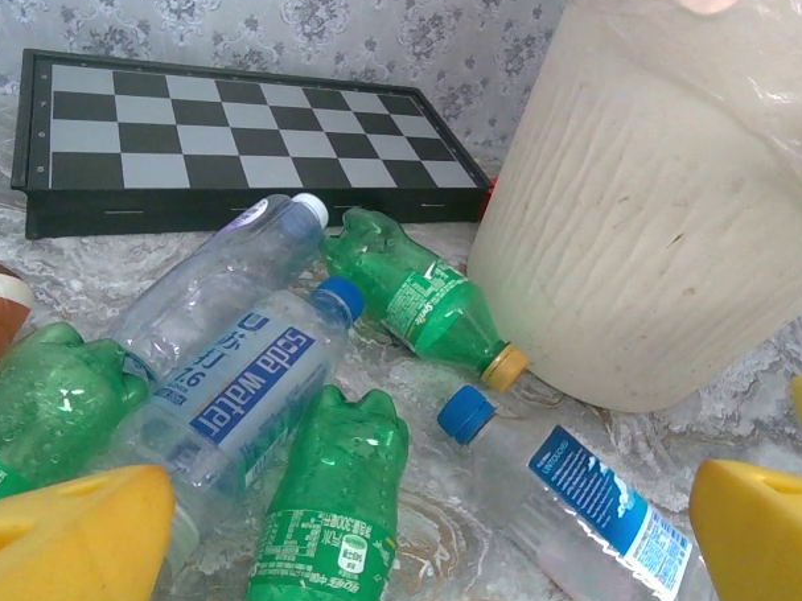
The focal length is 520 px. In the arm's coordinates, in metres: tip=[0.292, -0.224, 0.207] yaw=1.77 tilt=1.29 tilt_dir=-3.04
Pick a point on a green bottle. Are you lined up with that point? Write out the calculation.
Green bottle: pixel (328, 544)
Where the gripper would land if lowered straight down: below the picture
Gap right in the picture ≈ 0.002 m
Gap up in the picture ≈ 0.038 m
Picture right, in the arm's axes = (cos(yaw), sin(yaw)) = (cos(1.77), sin(1.77)) = (-0.198, 0.980)
Picture up, in the arm's axes = (-sin(yaw), cos(yaw)) = (-0.980, -0.198)
Move = gap right · picture right + gap up · picture up = 0.002 · (-0.198, 0.980) + 0.038 · (-0.980, -0.198) = (-0.038, -0.006) m
Target = tip + move = (0.292, -0.224) + (-0.038, -0.006) = (0.254, -0.230) m
Distance to move = √((-0.038)² + (-0.006)²) = 0.038 m
Lined up (within 0.02 m)? 0.038 ≥ 0.02, so no
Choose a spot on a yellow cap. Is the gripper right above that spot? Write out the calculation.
Yellow cap: pixel (504, 370)
Where the gripper would land if lowered straight down: below the picture
Gap right in the picture ≈ 0.097 m
Gap up in the picture ≈ 0.163 m
Picture right, in the arm's axes = (cos(yaw), sin(yaw)) = (cos(1.77), sin(1.77)) = (-0.198, 0.980)
Picture up, in the arm's axes = (-sin(yaw), cos(yaw)) = (-0.980, -0.198)
Move = gap right · picture right + gap up · picture up = 0.097 · (-0.198, 0.980) + 0.163 · (-0.980, -0.198) = (-0.179, 0.063) m
Target = tip + move = (0.292, -0.224) + (-0.179, 0.063) = (0.113, -0.161) m
Distance to move = √((-0.179)² + 0.063²) = 0.190 m
Lined up (within 0.02 m)? 0.190 ≥ 0.02, so no
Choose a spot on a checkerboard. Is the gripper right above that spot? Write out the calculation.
Checkerboard: pixel (116, 128)
Where the gripper would land if lowered straight down: below the picture
Gap right in the picture ≈ -0.190 m
Gap up in the picture ≈ 0.312 m
Picture right, in the arm's axes = (cos(yaw), sin(yaw)) = (cos(1.77), sin(1.77)) = (-0.198, 0.980)
Picture up, in the arm's axes = (-sin(yaw), cos(yaw)) = (-0.980, -0.198)
Move = gap right · picture right + gap up · picture up = -0.190 · (-0.198, 0.980) + 0.312 · (-0.980, -0.198) = (-0.268, -0.248) m
Target = tip + move = (0.292, -0.224) + (-0.268, -0.248) = (0.024, -0.472) m
Distance to move = √((-0.268)² + (-0.248)²) = 0.365 m
Lined up (within 0.02 m)? 0.365 ≥ 0.02, so no
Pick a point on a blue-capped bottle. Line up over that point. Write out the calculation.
Blue-capped bottle: pixel (213, 425)
Where the gripper would land if lowered straight down: below the picture
Gap right in the picture ≈ -0.056 m
Gap up in the picture ≈ 0.084 m
Picture right, in the arm's axes = (cos(yaw), sin(yaw)) = (cos(1.77), sin(1.77)) = (-0.198, 0.980)
Picture up, in the arm's axes = (-sin(yaw), cos(yaw)) = (-0.980, -0.198)
Move = gap right · picture right + gap up · picture up = -0.056 · (-0.198, 0.980) + 0.084 · (-0.980, -0.198) = (-0.071, -0.072) m
Target = tip + move = (0.292, -0.224) + (-0.071, -0.072) = (0.221, -0.296) m
Distance to move = √((-0.071)² + (-0.072)²) = 0.101 m
Lined up before moving (within 0.02 m)? 0.101 ≥ 0.02, so no
